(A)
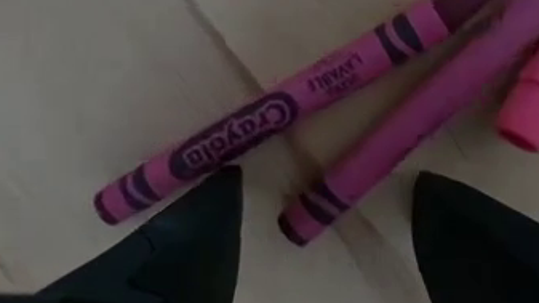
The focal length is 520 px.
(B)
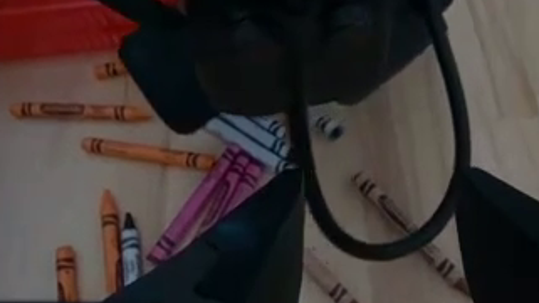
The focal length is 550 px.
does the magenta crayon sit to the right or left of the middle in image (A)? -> Right
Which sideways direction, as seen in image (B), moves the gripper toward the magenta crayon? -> Left
